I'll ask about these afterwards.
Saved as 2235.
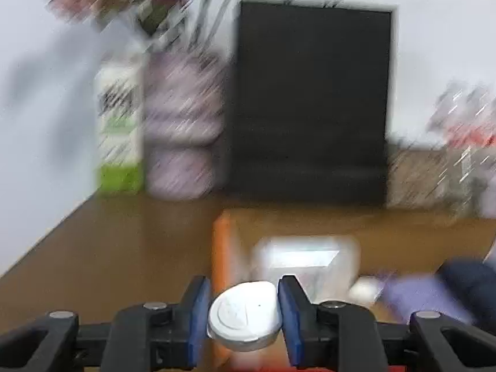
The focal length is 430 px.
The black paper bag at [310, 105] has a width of 25 centimetres.
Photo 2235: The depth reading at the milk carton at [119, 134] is 70 centimetres.
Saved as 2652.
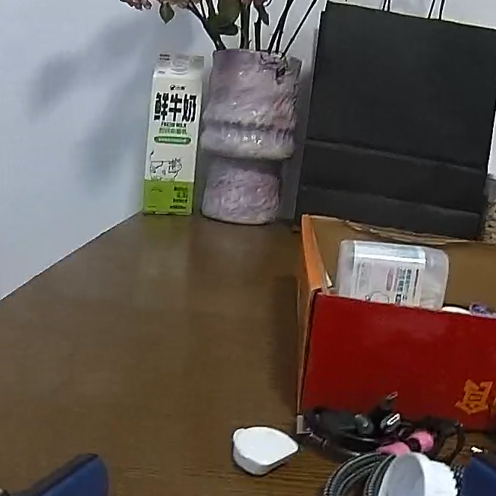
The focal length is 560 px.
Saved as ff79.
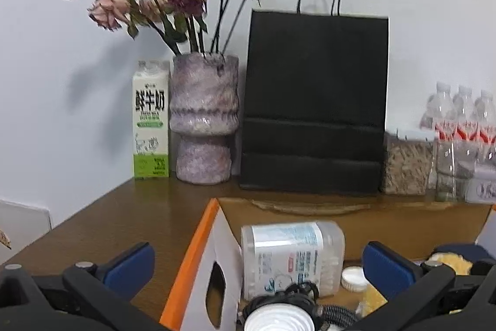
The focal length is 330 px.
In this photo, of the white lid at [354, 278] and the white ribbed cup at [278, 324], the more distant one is the white lid.
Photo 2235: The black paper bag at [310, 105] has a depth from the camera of 67 centimetres.
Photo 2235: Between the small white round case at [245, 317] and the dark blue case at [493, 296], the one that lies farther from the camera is the dark blue case.
